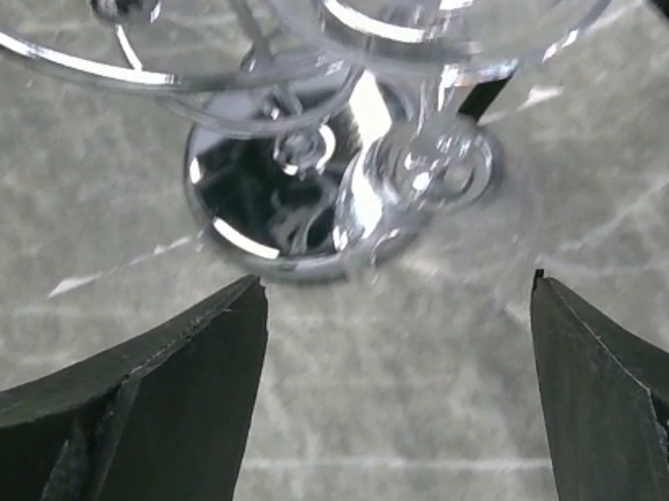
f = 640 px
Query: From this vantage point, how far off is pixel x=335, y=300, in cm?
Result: 36.0
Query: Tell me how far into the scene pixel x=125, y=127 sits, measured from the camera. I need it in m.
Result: 0.420
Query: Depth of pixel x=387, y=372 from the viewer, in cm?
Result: 34.4
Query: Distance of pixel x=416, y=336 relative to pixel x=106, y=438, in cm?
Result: 27.6
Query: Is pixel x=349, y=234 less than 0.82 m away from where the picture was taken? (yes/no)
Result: Yes.
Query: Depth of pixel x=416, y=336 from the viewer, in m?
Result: 0.346
